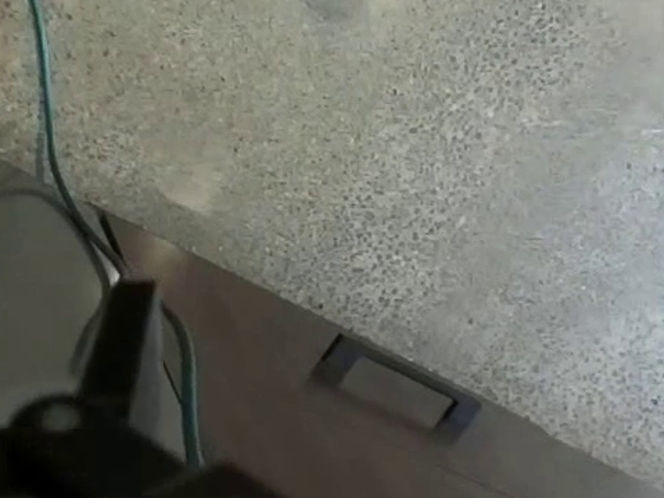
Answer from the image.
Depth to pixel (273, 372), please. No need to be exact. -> approximately 1.0 metres
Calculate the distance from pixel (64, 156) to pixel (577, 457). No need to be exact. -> approximately 0.8 metres
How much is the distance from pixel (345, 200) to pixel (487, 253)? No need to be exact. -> approximately 0.2 metres
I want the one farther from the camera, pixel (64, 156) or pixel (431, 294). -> pixel (431, 294)
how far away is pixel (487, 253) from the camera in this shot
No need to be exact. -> approximately 1.4 metres
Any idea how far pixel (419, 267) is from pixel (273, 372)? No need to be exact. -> approximately 0.4 metres
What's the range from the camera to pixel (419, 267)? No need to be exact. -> approximately 1.4 metres
